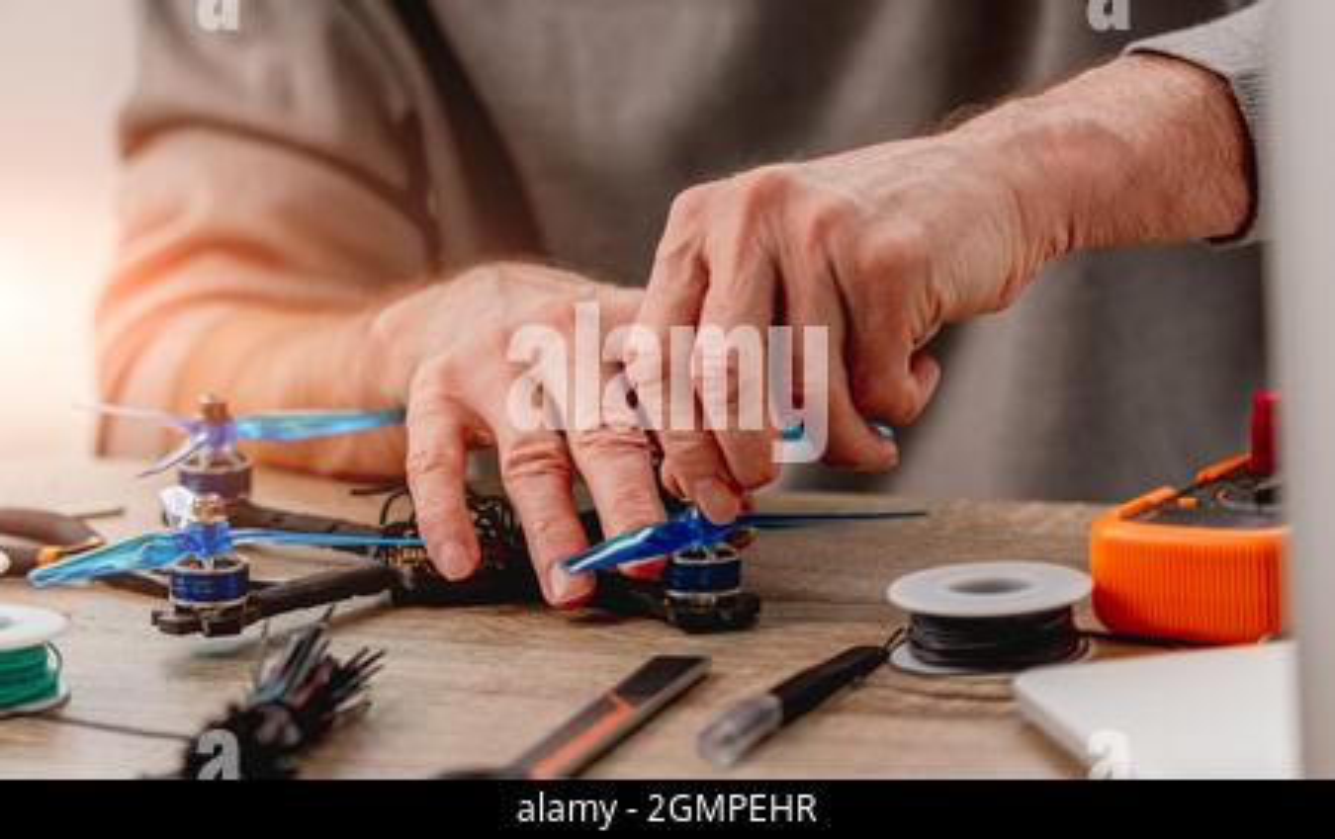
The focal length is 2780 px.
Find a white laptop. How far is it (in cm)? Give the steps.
Pixel: (1173, 713)
Edges: (1022, 710), (1297, 715)
Apparent size = sqrt((1297 - 1022)^2 + (715 - 710)^2) = 275 px
True size ≈ 7.7 cm
Distance = focal length * true size / apparent size = 2780 * 7.7 / 275 = 77.8 cm
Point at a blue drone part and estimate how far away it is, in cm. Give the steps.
Pixel: (191, 546)
Edges: (28, 576), (422, 541)
Apparent size = sqrt((422 - 28)^2 + (576 - 541)^2) = 396 px
True size ≈ 13.1 cm
Distance = focal length * true size / apparent size = 2780 * 13.1 / 396 = 92.0 cm
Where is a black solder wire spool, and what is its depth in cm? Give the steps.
Pixel: (989, 618)
Edges: (906, 627), (1087, 597)
Apparent size = sqrt((1087 - 906)^2 + (627 - 597)^2) = 183 px
True size ≈ 5.6 cm
Distance = focal length * true size / apparent size = 2780 * 5.6 / 183 = 85.1 cm
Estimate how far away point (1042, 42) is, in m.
0.945
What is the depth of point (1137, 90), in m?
0.913
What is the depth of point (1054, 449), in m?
1.041
